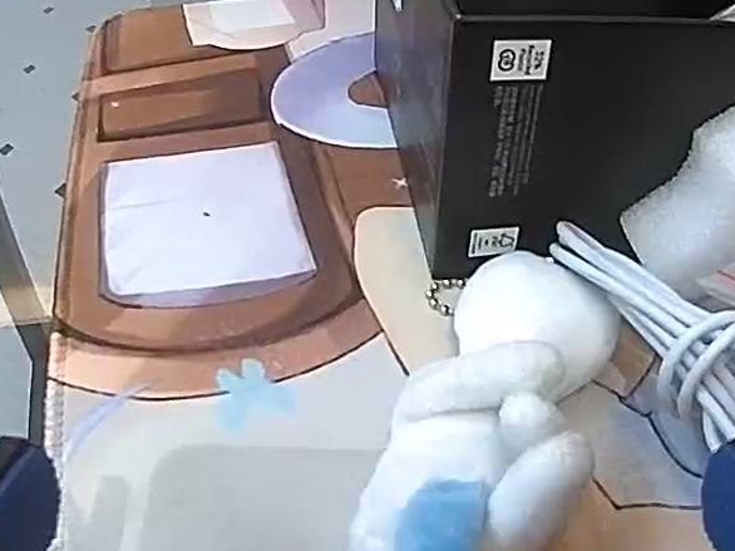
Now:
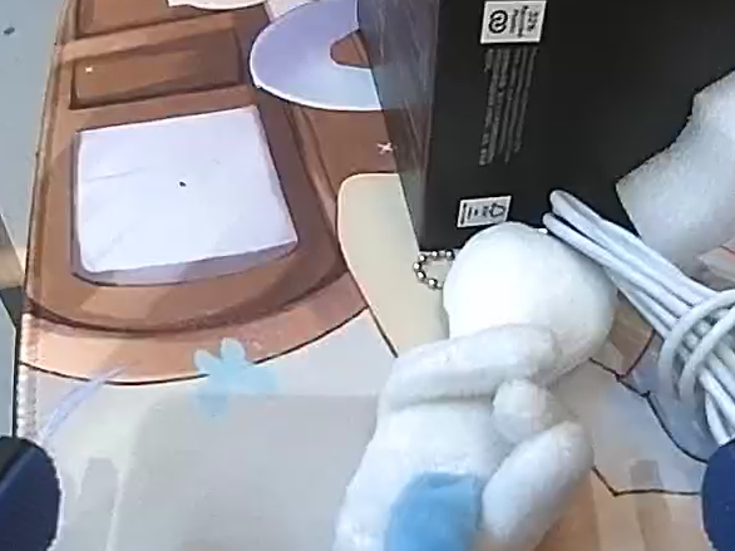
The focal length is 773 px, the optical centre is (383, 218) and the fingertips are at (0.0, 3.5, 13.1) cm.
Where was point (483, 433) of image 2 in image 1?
[490, 443]
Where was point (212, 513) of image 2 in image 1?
[230, 521]
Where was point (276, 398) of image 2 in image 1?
[294, 414]
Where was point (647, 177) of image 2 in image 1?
[650, 208]
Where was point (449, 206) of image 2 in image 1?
[461, 236]
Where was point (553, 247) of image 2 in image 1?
[559, 274]
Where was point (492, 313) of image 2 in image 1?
[499, 330]
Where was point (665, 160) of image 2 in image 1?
[667, 191]
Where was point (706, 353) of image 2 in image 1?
[703, 371]
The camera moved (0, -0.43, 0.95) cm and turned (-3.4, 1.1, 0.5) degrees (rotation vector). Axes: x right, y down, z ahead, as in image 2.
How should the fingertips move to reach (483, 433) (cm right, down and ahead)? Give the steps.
Same point in image 1: (490, 443)
Lens distortion: small
Without the rotation = (490, 443) rotated by (3.4, -1.1, -0.5) degrees = (475, 393)
Shift in y = 393 - 433 = -40 px
Pixels from centre = 393 - 218 = 175 px
Depth = (focal length * move down - pixels from centre * move ahead) / shift = (773 * (-0.43) - 175 * 0.95) / (-40) = (-332.39 - 166.25) / (-40) = -498.64 / (-40) = 12.5 cm
Right of the camera ~ 1.6 cm
Down from the camera ~ 3.6 cm
Offset = (right, down, depth) - fingertips = (1.6, 3.6, 12.5) - (0.0, 3.5, 13.1) = (1.6, 0.1, -0.6) cm
Between the fingers? yes
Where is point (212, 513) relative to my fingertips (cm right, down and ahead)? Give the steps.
Same point in image 1: (230, 521)
Lens distortion: noticeable, but triangulation still works here
Without the rotation = (230, 521) rotated by (3.4, -1.1, -0.5) degrees = (220, 472)
Shift in y = 472 - 513 = -41 px
Pixels from centre = 472 - 218 = 254 px
Depth = (focal length * move down - pixels from centre * move ahead) / shift = (773 * (-0.43) - 254 * 0.95) / (-41) = (-332.39 - 241.3) / (-41) = -573.69 / (-41) = 14.0 cm
Right of the camera ~ -3.3 cm
Down from the camera ~ 5.7 cm
Offset = (right, down, depth) - fingertips = (-3.3, 5.7, 14.0) - (0.0, 3.5, 13.1) = (-3.3, 2.2, 0.9) cm
Between the fingers? no
